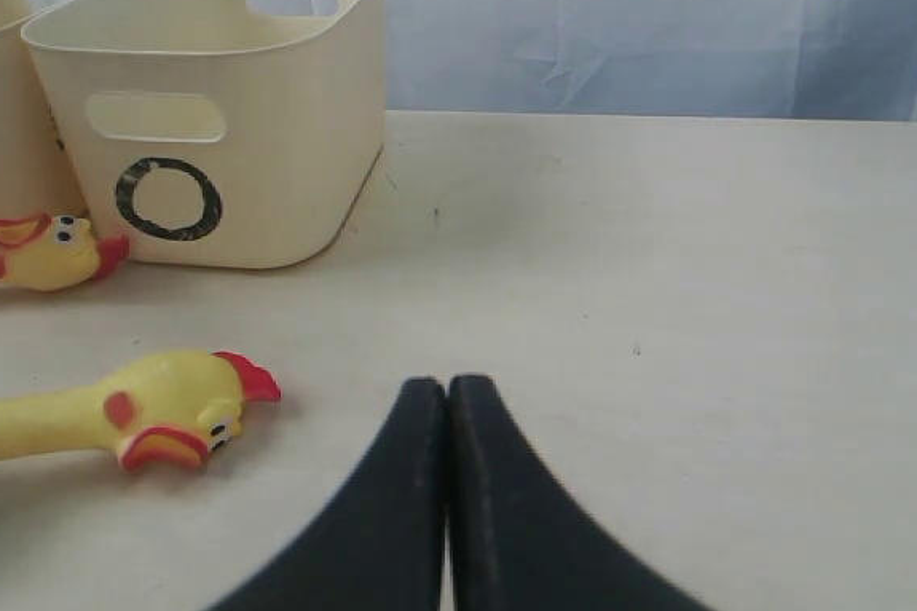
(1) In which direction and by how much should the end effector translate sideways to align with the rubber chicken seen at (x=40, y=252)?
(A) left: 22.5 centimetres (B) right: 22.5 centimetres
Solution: (A) left: 22.5 centimetres
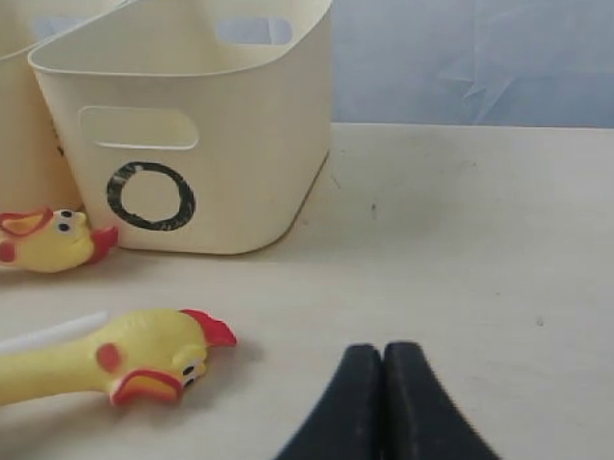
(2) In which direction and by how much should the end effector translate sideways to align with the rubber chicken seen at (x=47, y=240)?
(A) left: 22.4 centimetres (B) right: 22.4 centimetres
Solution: (A) left: 22.4 centimetres
